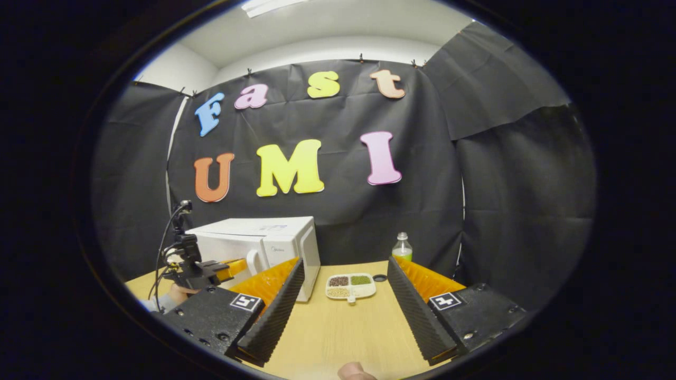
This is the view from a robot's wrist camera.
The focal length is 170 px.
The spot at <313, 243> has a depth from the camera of 24.8 inches.
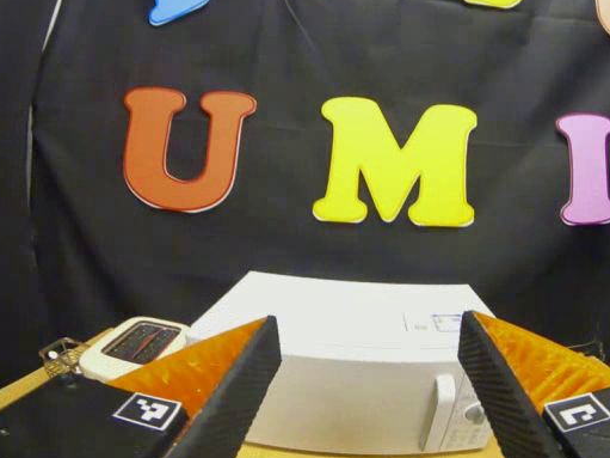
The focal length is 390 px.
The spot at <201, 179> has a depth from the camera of 30.9 inches.
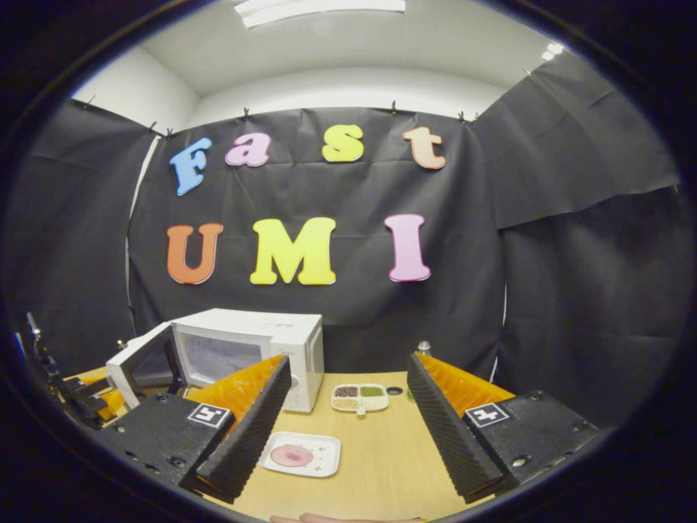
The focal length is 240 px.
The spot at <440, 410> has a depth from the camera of 3.2 inches.
